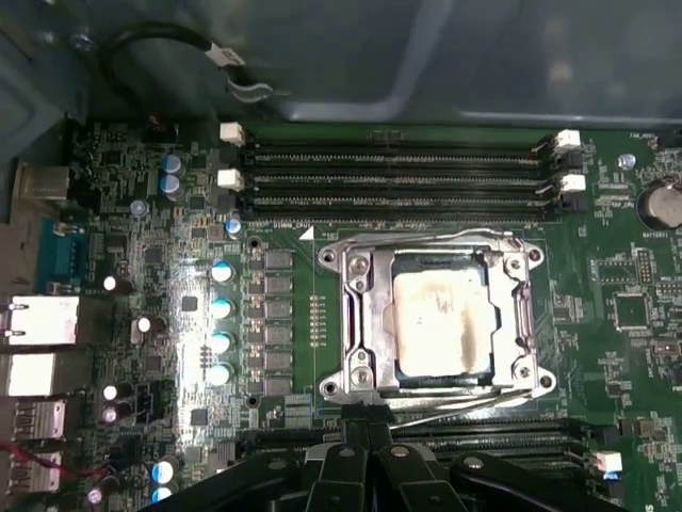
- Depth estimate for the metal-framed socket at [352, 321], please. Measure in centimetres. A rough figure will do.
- That's 18 centimetres.
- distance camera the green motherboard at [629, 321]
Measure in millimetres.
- 194 millimetres, roughly.
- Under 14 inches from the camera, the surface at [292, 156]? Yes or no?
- yes
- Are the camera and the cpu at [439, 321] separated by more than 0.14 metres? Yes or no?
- yes
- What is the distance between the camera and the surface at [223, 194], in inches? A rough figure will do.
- 7 inches.
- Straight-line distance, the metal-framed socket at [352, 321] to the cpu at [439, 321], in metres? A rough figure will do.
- Looks like 0.04 metres.
